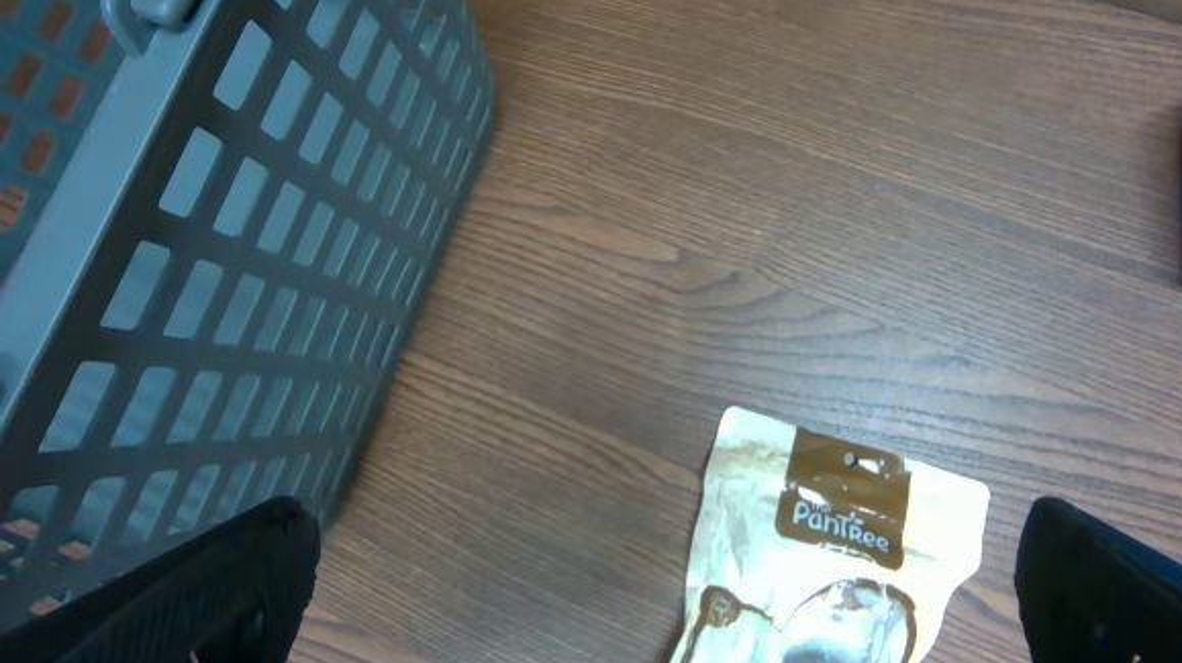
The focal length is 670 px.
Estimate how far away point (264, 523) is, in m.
0.08
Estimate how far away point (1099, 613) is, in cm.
7.7
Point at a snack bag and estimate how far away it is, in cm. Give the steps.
Location: (842, 527)
Edge pixels: (694, 535), (956, 586)
Size in the image = √((956 - 694)² + (586 - 535)²) = 267 px
True size ≈ 14.8 cm
Distance = focal length · true size / size in the image = 670 · 14.8 / 267 = 37.1 cm
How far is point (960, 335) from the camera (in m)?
0.40
